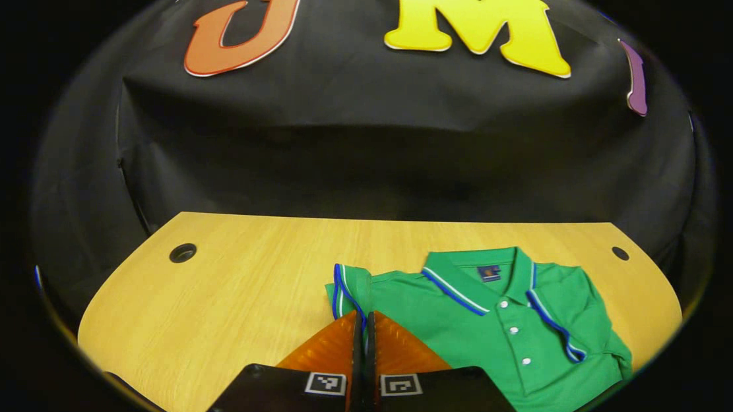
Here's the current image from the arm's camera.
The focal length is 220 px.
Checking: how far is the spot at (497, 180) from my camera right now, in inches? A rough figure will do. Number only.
14
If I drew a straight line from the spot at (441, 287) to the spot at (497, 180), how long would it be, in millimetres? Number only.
272
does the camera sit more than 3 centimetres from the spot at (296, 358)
yes
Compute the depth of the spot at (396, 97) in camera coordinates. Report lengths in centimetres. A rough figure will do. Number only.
30
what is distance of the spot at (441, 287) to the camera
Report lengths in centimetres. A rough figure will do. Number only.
22
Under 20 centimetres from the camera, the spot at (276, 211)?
no
